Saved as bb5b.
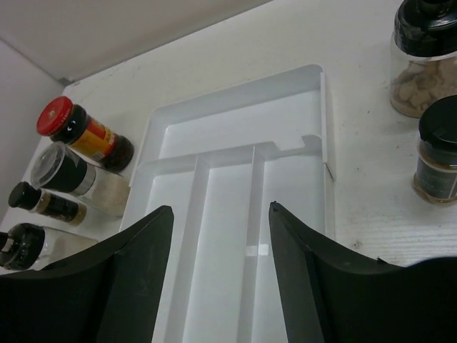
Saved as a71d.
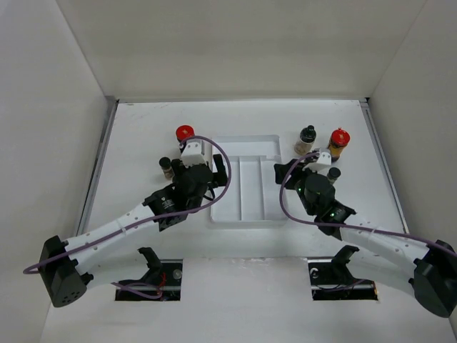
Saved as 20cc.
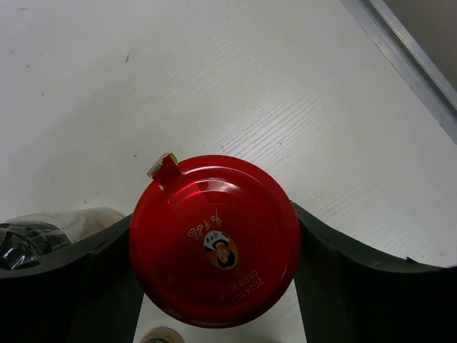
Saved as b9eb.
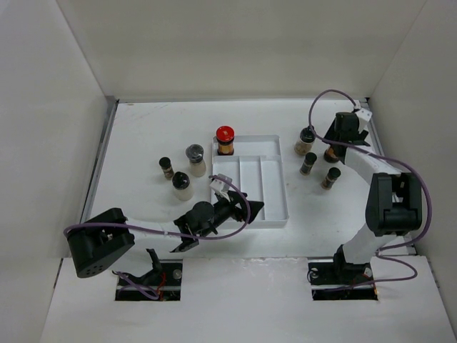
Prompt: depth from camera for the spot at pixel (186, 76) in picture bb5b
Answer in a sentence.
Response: The estimated depth of the spot at pixel (186, 76) in picture bb5b from the camera is 0.516 m.

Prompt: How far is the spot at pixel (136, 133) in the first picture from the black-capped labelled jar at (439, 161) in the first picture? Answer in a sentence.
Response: Taking depth into account, the spot at pixel (136, 133) in the first picture and the black-capped labelled jar at (439, 161) in the first picture are 0.457 m apart.

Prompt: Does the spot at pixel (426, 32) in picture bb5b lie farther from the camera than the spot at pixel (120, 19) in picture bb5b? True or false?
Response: False.

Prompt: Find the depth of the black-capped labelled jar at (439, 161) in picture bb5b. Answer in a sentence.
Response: The picture puts the black-capped labelled jar at (439, 161) in picture bb5b at a depth of 0.187 m.

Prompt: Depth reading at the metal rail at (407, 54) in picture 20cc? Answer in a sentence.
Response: As far as I can tell, the metal rail at (407, 54) in picture 20cc is 0.251 m from the camera.

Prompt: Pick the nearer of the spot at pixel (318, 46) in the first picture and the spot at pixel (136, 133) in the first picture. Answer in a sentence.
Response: In the depth comparison of the spot at pixel (318, 46) in the first picture and the spot at pixel (136, 133) in the first picture, the closer one is the spot at pixel (318, 46) in the first picture.

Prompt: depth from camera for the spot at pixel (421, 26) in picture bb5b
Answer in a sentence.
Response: The distance from the camera to the spot at pixel (421, 26) in picture bb5b comes out to 0.210 m.

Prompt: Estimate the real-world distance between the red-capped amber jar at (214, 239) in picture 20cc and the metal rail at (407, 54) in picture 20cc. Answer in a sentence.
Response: The red-capped amber jar at (214, 239) in picture 20cc and the metal rail at (407, 54) in picture 20cc are 0.262 m apart.

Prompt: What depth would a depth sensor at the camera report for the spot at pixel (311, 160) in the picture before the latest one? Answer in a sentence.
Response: From the lens, the spot at pixel (311, 160) in the picture before the latest one is about 0.243 m away.

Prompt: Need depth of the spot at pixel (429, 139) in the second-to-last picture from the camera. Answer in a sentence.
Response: The range from the camera to the spot at pixel (429, 139) in the second-to-last picture is 0.239 m.

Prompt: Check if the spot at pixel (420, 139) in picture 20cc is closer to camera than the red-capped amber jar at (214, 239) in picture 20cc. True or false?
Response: False.

